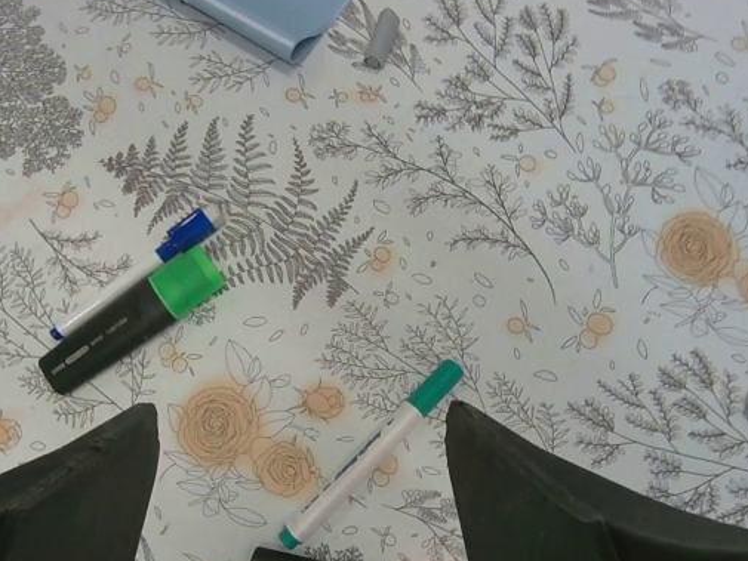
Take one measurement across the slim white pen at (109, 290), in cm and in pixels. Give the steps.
Physical size ≈ 11.3 cm
Edge pixels: (50, 334), (221, 209)
Apparent size = √((221 - 50)² + (334 - 209)²) = 212 px
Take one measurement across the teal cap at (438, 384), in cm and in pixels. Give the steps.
Physical size ≈ 2.9 cm
Edge pixels: (417, 407), (457, 364)
Apparent size = √((457 - 417)² + (407 - 364)²) = 59 px
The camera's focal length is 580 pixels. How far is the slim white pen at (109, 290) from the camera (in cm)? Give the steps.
Depth = focal length · physical size / apparent size = 580 · 11.3 / 212 = 30.9 cm
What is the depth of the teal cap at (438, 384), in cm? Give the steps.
Depth = focal length · physical size / apparent size = 580 · 2.9 / 59 = 28.5 cm
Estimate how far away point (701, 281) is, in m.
0.297
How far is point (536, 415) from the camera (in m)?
0.292
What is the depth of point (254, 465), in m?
0.297
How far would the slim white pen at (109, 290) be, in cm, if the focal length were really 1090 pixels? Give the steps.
Depth = focal length · physical size / apparent size = 1090 · 11.3 / 212 = 58.1 cm
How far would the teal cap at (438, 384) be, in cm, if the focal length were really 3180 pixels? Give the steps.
Depth = focal length · physical size / apparent size = 3180 · 2.9 / 59 = 156.3 cm
